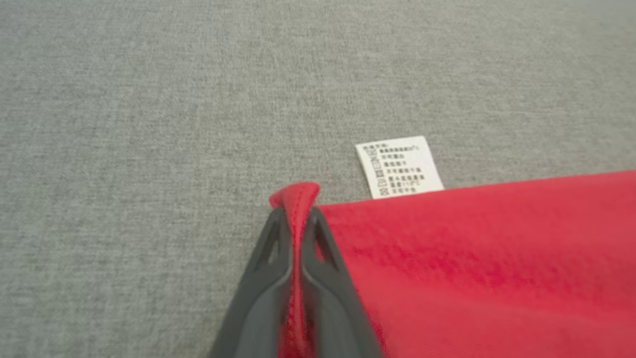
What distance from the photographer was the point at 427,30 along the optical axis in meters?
0.18

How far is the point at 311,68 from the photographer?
15.0cm

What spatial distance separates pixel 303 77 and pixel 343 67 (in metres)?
0.02

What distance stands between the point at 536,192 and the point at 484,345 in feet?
0.19

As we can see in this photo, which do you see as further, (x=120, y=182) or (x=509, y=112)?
(x=509, y=112)

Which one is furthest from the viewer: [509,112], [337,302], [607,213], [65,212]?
[509,112]

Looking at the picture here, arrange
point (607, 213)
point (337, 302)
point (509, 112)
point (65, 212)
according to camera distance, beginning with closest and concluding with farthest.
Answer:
point (337, 302) → point (65, 212) → point (607, 213) → point (509, 112)

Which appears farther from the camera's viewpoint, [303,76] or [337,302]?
[303,76]

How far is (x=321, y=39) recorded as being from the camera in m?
0.16

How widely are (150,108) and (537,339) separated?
14.0 centimetres

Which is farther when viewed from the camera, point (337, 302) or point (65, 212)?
point (65, 212)

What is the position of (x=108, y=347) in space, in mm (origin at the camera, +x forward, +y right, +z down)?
(80, -51, 41)

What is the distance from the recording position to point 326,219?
3.98 inches

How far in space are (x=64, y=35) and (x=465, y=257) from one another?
177 millimetres

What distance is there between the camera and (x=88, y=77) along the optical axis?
0.13m

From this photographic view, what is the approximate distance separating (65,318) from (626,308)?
0.510 feet

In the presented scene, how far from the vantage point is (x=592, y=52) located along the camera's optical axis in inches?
7.52

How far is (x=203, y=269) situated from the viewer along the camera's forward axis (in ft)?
0.31

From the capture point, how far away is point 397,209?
112 millimetres

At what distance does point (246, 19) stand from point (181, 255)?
119 mm

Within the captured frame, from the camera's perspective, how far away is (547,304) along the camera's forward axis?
0.10 meters

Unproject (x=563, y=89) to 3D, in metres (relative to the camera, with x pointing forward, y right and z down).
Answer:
(0.167, 0.109, -0.039)

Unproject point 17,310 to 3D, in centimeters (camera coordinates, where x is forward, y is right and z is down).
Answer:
(8.1, -7.7, 3.4)
